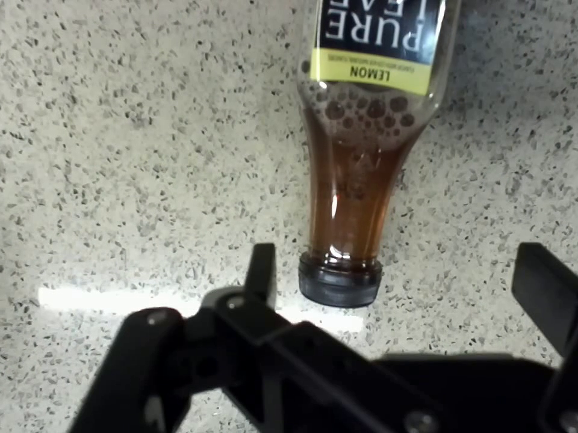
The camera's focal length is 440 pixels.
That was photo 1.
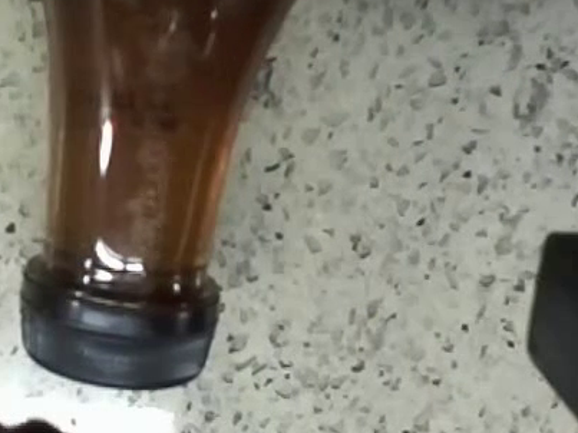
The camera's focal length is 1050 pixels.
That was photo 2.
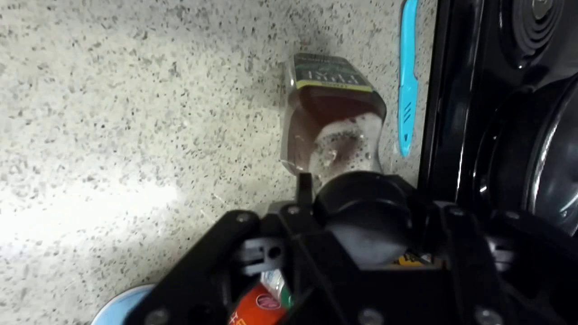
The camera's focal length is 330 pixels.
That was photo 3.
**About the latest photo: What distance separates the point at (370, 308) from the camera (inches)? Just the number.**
2.9

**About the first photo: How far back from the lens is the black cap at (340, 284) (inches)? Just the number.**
7.7

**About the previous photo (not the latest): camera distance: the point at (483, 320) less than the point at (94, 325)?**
No

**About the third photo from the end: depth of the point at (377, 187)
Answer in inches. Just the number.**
7.6

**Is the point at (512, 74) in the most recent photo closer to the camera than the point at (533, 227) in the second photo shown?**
No

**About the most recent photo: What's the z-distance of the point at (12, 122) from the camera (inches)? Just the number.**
8.7

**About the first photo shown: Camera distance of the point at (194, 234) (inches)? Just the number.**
10.0

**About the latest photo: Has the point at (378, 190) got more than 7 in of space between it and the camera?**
No

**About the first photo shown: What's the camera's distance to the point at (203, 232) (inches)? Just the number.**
10.0

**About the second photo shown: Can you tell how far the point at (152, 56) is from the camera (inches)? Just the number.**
7.4

